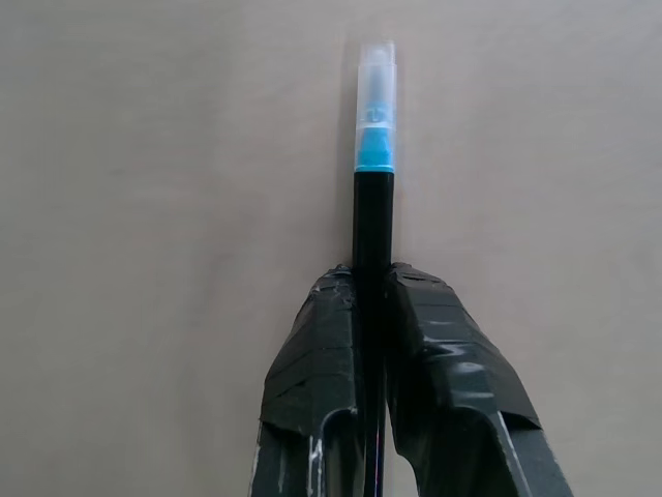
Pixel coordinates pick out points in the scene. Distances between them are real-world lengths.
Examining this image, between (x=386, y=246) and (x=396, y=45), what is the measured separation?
5.4 cm

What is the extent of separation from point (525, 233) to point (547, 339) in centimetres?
2.8

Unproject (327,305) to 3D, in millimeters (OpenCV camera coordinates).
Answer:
(1, 10, 73)

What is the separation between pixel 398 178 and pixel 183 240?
58 millimetres

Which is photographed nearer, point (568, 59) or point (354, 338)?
point (354, 338)

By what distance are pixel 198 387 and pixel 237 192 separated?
50 millimetres

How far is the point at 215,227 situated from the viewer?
106 mm

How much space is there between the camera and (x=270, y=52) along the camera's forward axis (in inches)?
4.21

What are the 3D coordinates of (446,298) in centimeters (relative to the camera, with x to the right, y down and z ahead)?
(2.2, 0.9, 7.2)

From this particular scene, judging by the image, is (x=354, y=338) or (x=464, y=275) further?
(x=464, y=275)

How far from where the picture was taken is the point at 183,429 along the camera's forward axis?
0.097 m

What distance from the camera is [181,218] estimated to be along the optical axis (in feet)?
0.349

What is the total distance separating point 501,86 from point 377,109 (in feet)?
0.115

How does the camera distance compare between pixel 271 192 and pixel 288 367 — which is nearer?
pixel 288 367

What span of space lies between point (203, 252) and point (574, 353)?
0.100 meters

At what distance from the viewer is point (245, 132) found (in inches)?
4.19

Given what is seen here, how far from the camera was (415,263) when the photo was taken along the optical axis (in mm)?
104

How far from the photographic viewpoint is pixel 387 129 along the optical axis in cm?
10.0

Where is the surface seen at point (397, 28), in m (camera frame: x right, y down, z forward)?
(0.019, -0.058, 0.106)

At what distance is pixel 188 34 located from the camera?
107 millimetres

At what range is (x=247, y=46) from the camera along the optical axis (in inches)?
4.22
